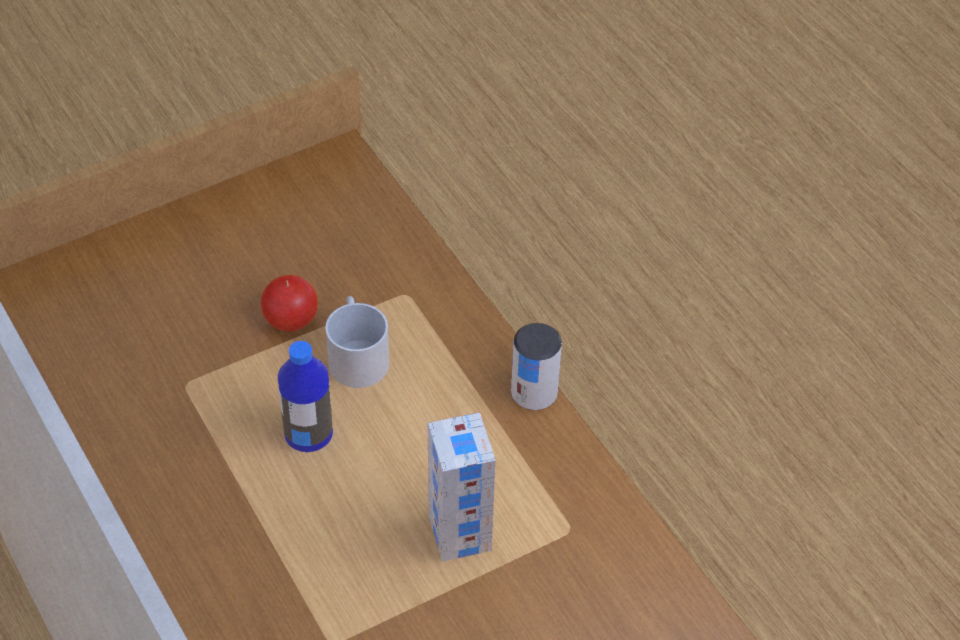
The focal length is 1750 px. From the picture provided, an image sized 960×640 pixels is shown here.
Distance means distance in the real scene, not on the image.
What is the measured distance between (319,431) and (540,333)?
0.331m

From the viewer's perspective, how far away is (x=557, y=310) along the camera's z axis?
3.478 metres

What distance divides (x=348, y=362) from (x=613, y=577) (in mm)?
479

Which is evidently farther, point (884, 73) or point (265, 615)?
point (884, 73)

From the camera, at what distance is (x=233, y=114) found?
2680mm

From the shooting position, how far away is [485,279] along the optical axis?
3.527m

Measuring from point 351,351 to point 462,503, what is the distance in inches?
12.79

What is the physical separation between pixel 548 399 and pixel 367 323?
0.284m

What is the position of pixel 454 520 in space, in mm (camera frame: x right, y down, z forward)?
(-33, 257, 2239)

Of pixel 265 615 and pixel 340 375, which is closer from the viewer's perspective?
pixel 265 615

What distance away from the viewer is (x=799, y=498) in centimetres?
320.0

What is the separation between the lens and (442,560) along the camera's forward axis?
2305 millimetres

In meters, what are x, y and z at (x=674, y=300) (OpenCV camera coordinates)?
(0.389, -0.039, 3.500)

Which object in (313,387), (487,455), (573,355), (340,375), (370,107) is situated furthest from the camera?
(370,107)

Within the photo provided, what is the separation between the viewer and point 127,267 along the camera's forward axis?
8.627 feet

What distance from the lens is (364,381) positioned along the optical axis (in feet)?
8.140

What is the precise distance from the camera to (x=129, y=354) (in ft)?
8.278
